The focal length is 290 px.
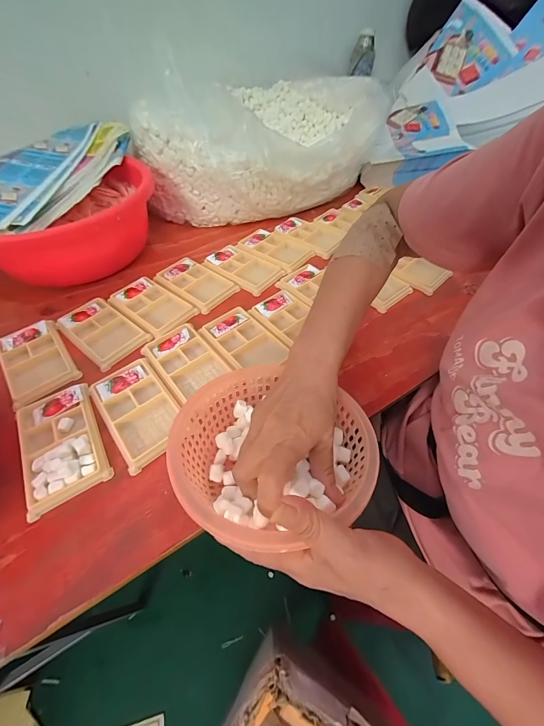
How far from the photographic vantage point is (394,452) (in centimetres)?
36.9

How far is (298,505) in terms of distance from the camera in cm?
17.7

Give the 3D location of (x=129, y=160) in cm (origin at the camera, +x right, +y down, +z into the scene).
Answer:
(-25.9, -36.8, 52.6)

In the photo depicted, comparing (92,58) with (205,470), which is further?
(92,58)

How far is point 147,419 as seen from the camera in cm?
34.5

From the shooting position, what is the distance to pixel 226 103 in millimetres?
552

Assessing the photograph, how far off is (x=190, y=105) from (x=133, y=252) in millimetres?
294

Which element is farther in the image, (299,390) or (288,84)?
(288,84)

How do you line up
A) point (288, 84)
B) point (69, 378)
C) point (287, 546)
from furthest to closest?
1. point (288, 84)
2. point (69, 378)
3. point (287, 546)

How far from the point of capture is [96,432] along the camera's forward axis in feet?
1.090

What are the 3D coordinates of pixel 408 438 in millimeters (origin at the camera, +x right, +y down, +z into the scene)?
(171, 95, 361)

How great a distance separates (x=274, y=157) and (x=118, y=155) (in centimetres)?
28.4

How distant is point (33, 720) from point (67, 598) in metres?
0.769

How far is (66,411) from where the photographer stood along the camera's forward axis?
0.338m

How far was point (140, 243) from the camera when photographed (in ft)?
1.668

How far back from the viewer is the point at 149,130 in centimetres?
51.3

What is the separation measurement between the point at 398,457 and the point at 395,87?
1.066 meters

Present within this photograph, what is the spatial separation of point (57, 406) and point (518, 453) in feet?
1.452

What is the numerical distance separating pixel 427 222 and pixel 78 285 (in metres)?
0.521

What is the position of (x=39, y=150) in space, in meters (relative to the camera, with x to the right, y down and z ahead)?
(-0.423, -0.386, 0.525)

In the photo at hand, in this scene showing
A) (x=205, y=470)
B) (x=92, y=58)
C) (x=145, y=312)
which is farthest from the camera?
(x=92, y=58)

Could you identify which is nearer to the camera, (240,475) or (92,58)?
(240,475)

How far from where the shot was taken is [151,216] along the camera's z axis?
641 millimetres
